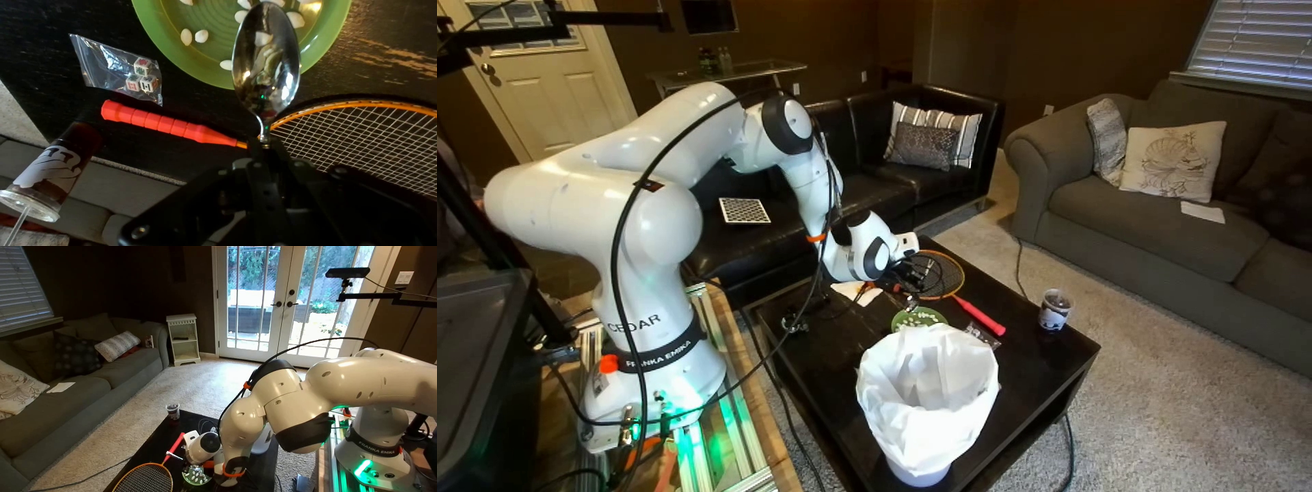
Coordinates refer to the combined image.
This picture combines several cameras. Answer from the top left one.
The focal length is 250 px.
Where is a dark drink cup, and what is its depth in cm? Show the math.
Position in the image: (51, 170)
Endpoints: (27, 207), (76, 122)
Span in the image = sqrt((76 - 27)**2 + (207 - 122)**2) = 98 px
Real span ~ 15.0 cm
Depth = focal length * real span / span in the image = 250 * 15.0 / 98 = 38.3 cm
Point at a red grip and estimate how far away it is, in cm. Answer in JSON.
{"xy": [153, 121], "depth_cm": 35.7}
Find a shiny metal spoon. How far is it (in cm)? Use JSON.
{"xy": [268, 98], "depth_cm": 15.6}
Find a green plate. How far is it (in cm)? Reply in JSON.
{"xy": [201, 74], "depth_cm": 28.2}
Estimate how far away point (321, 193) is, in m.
0.10
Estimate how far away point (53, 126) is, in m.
0.48
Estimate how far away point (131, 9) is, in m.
0.26
